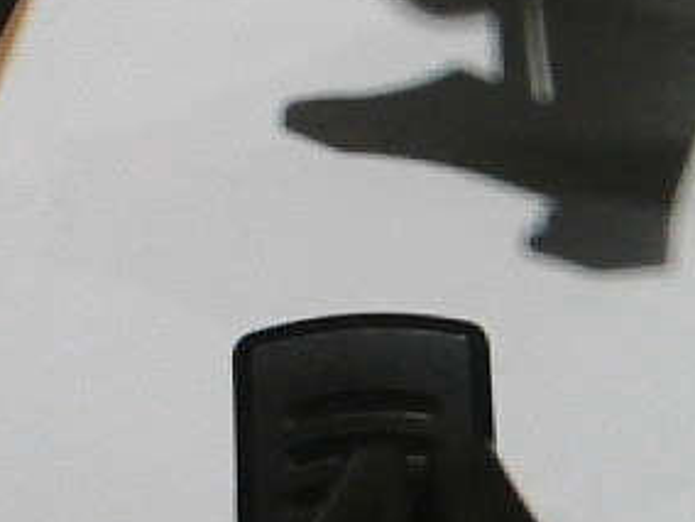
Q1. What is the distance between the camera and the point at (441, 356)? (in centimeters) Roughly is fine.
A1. 14 cm

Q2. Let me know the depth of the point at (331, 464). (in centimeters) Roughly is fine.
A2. 14 cm

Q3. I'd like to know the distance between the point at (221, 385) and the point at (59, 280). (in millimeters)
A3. 40 mm

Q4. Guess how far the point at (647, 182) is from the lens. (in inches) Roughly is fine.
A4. 10 in

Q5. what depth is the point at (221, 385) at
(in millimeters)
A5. 238 mm

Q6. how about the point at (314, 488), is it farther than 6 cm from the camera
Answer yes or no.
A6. yes

